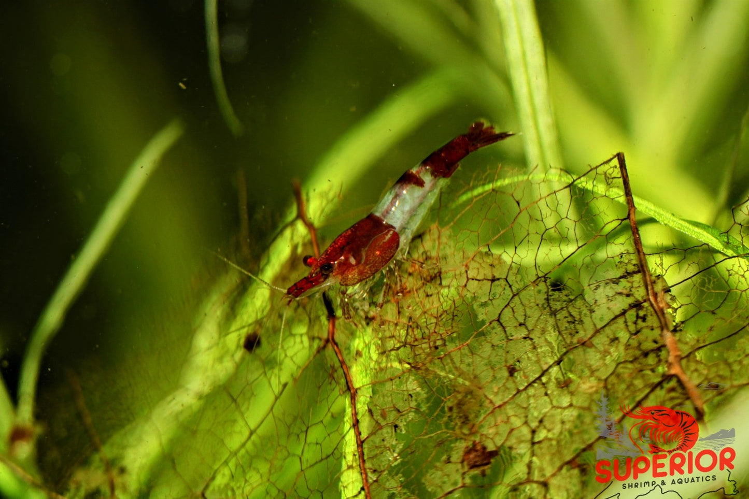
Tell me how far into the scene the red rili shrimp @ (392, 218) sits, measured from the camera.

8.4 cm.

What distance is pixel (228, 364) from the camera at?

8.3 cm.

Can you estimate how far pixel (41, 398) is from the brown twig @ (659, 301)?

5.2 cm.

Quick one: depth of the brown twig @ (659, 301)?

7.5 cm.

What distance is pixel (152, 352) from the camera at?

8.3 cm.

depth from camera for pixel (435, 67)

8.7 cm.

Measure the red rili shrimp @ (392, 218) to pixel (435, 67), straight line.

1.4 cm.

Find out if pixel (41, 398) is farther than 5 cm from the camera
Return a boolean.

True

